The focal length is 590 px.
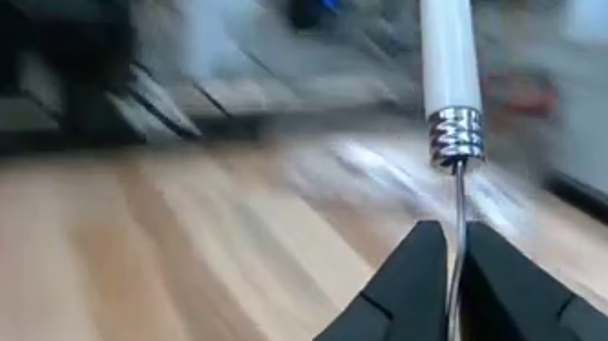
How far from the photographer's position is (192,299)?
38.6cm

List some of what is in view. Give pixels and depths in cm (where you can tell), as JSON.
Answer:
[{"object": "silver collar", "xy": [453, 135], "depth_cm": 10.2}, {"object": "thin metal shank", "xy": [461, 203]}]

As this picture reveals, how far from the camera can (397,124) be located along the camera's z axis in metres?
0.697

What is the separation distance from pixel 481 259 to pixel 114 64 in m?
0.512

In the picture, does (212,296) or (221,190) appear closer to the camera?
(212,296)

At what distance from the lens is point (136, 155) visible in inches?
22.96

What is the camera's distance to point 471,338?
8.5 cm

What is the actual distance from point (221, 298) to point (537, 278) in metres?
0.329

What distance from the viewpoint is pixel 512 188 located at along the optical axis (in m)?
0.560

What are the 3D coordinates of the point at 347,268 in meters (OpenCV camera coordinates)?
(0.033, 0.070, 0.425)

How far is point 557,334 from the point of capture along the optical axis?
0.063 meters

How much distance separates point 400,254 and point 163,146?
536 mm

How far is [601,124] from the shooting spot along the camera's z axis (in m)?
3.351

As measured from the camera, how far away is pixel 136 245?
441mm

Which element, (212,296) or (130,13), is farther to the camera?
(130,13)

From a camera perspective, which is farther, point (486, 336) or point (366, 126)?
point (366, 126)

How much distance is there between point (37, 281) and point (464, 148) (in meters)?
0.359

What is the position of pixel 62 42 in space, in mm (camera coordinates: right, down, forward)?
(-197, -107, 522)
